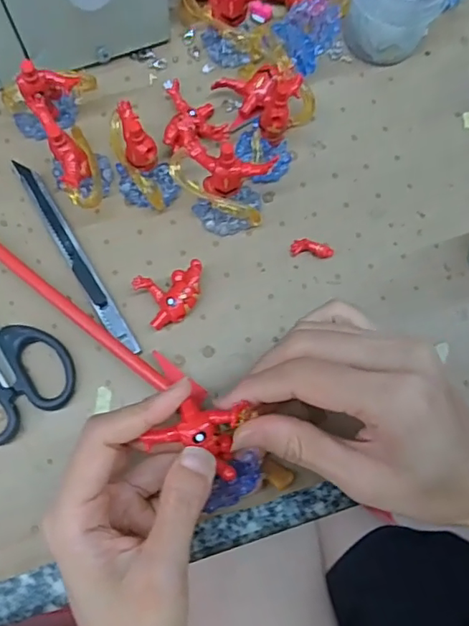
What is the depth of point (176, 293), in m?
0.286
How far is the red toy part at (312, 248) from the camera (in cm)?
30.6
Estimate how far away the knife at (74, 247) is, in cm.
30.3
